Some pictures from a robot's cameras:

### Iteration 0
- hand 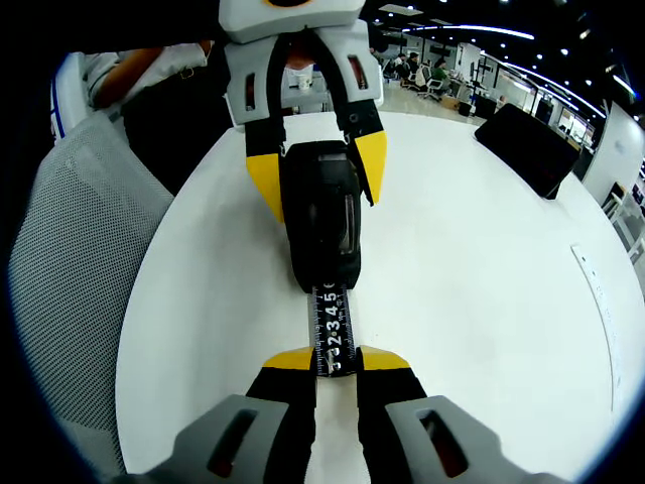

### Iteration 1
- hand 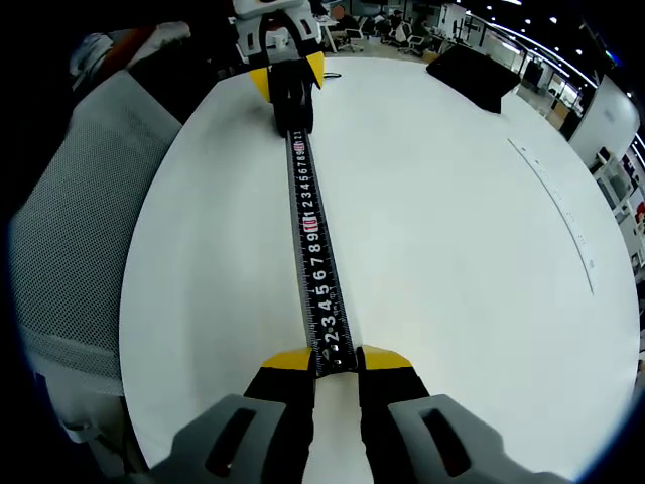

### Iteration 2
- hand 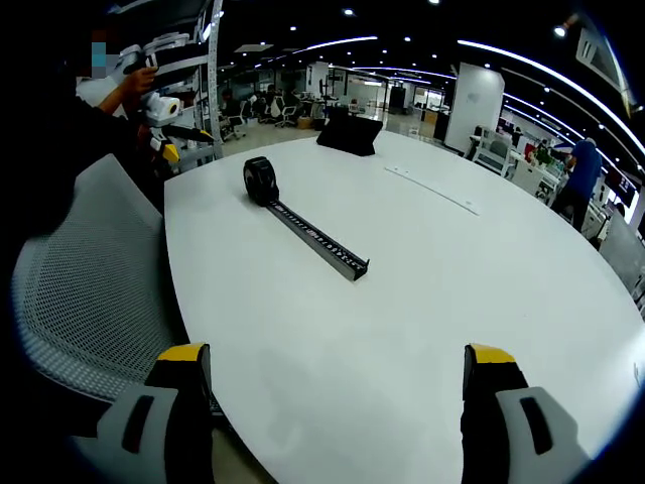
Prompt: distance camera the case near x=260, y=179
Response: 36.6 centimeters

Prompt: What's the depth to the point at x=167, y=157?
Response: 30.0 centimeters

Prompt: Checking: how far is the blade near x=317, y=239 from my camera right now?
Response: 31.0 centimeters

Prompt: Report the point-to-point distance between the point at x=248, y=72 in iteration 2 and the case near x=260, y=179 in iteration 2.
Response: 628.8 centimeters

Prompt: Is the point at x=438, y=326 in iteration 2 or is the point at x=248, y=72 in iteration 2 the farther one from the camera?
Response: the point at x=248, y=72 in iteration 2

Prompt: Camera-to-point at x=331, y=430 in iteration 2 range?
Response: 13.6 centimeters

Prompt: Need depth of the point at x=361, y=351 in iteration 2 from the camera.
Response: 19.8 centimeters

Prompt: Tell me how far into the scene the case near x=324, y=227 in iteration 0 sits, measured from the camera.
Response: 11.3 centimeters

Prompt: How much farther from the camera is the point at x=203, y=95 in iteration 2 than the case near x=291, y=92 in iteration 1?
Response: 86.8 centimeters

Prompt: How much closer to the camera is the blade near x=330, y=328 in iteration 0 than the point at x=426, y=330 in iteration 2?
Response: 9.4 centimeters

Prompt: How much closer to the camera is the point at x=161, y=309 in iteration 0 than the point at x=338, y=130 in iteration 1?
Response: 8.7 centimeters

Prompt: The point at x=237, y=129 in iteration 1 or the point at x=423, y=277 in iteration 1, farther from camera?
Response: the point at x=237, y=129 in iteration 1

